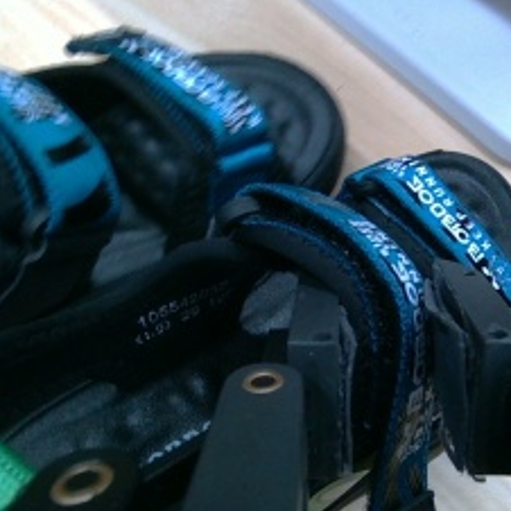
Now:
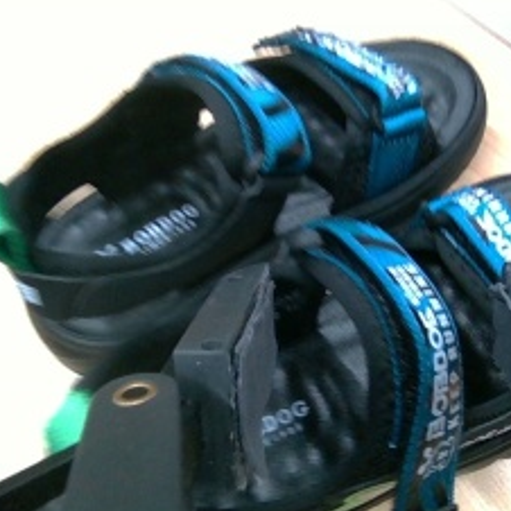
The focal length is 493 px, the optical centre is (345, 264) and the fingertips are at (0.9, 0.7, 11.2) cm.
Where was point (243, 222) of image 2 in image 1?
[24, 293]
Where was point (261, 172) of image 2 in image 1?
[44, 234]
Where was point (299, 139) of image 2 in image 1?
[102, 186]
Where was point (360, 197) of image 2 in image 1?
[198, 237]
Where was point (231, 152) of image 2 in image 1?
[0, 206]
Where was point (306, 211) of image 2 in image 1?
[135, 252]
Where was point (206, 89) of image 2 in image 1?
out of view
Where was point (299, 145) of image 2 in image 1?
[102, 194]
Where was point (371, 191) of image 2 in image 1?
[213, 229]
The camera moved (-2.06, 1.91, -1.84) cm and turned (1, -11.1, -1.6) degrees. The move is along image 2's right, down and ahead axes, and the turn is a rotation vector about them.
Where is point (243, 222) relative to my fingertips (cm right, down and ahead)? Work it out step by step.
Same point in image 1: (24, 293)
Lens distortion: small
With the camera's turn undone = (24, 293) rotated by (-1, 11.1, 1.6) degrees = (145, 292)
Parallax in x = 145 − 243 = -98 px
Pixels from centre = 145 − 345 = -200 px
Depth = (focal length × move right − pixels from centre × move ahead) / parallax = (493 × (-2.06) − (-200) × (-1.84)) / (-98) = (-1015.58 − 368) / (-98) = -1383.58 / (-98) = 14.1 cm
Right of the camera = (x − centre x) × depth / focal length = (243 − 345) × 14.1 / 493 = -2.9 cm
Down from the camera = (y − centre y) × depth / focal length = (222 − 264) × 14.1 / 493 = -1.2 cm
Offset = (right, down, depth) − fingertips = (-2.9, -1.2, 14.1) − (0.9, 0.7, 11.2) = (-3.8, -1.9, 2.9) cm
Between the fingers? no
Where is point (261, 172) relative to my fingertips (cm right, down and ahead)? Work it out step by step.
Same point in image 1: (44, 234)
Lens distortion: small
With the camera's turn undone = (44, 234) rotated by (-1, 11.1, 1.6) degrees = (164, 239)
Parallax in x = 164 − 261 = -97 px
Pixels from centre = 164 − 345 = -181 px
Depth = (focal length × move right − pixels from centre × move ahead) / parallax = (493 × (-2.06) − (-181) × (-1.84)) / (-97) = (-1015.58 − 333.04) / (-97) = -1348.62 / (-97) = 13.9 cm
Right of the camera = (x − centre x) × depth / focal length = (261 − 345) × 13.9 / 493 = -2.4 cm
Down from the camera = (y − centre y) × depth / focal length = (172 − 264) × 13.9 / 493 = -2.6 cm
Offset = (right, down, depth) − fingertips = (-2.4, -2.6, 13.9) − (0.9, 0.7, 11.2) = (-3.3, -3.3, 2.7) cm
Between the fingers? no
